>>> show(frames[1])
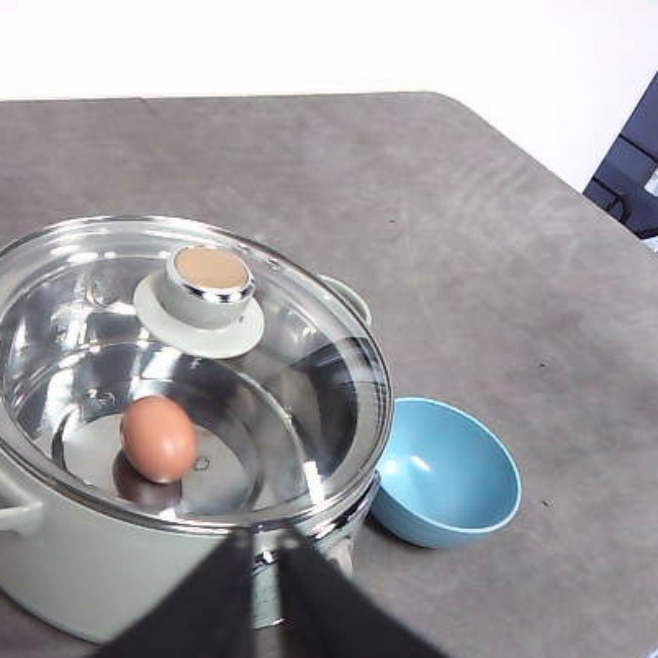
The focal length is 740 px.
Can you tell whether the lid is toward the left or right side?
Left
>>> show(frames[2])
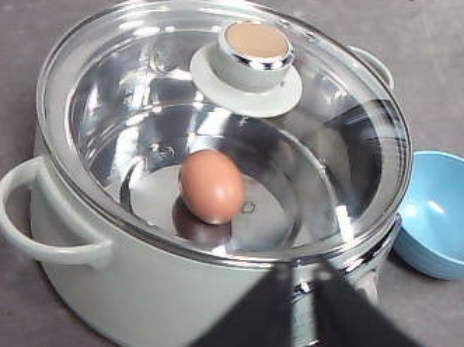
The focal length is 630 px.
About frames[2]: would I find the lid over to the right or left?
Left
